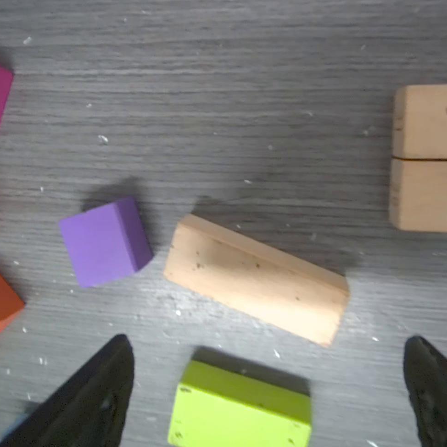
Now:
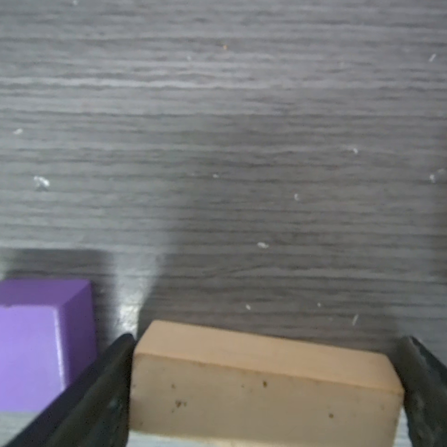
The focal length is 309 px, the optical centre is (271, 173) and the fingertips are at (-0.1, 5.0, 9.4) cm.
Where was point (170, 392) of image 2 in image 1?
[195, 256]
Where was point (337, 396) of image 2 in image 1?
[304, 285]
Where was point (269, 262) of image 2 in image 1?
[252, 194]
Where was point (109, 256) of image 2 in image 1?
[146, 189]
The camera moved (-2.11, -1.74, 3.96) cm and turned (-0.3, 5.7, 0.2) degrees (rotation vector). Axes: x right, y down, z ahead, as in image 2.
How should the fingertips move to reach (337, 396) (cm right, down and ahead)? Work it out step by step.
Same point in image 1: (304, 285)
Lens distortion: small
Without the rotation = (304, 285) rotated by (0.3, -5.7, -0.2) degrees = (273, 282)
Disparity in y = 282 - 396 = -114 px
Pixels from centre = 282 - 173 = 109 px
Depth = (focal length * move down - pixels from centre * move ahead) / disparity = (309 * (-1.74) - 109 * 3.96) / (-114) = (-537.66 - 431.64) / (-114) = -969.3 / (-114) = 8.5 cm
Right of the camera ~ 1.9 cm
Down from the camera ~ 5.8 cm
Offset = (right, down, depth) - fingertips = (1.9, 5.8, 8.5) - (-0.1, 5.0, 9.4) = (2.0, 0.8, -0.9) cm
Would closing now pinch that exact spot? yes
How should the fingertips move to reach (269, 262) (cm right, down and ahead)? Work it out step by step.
Same point in image 1: (252, 194)
Lens distortion: small
Without the rotation = (252, 194) rotated by (0.3, -5.7, -0.2) degrees = (221, 193)
Disparity in y = 193 - 262 = -69 px
Pixels from centre = 193 - 173 = 20 px
Depth = (focal length * move down - pixels from centre * move ahead) / disparity = (309 * (-1.74) - 20 * 3.96) / (-69) = (-537.66 - 79.2) / (-69) = -616.86 / (-69) = 8.9 cm
Right of the camera ~ -0.1 cm
Down from the camera ~ 2.4 cm
Offset = (right, down, depth) - fingertips = (-0.1, 2.4, 8.9) - (-0.1, 5.0, 9.4) = (0.0, -2.6, -0.5) cm
Would closing now pinch that exact spot? no
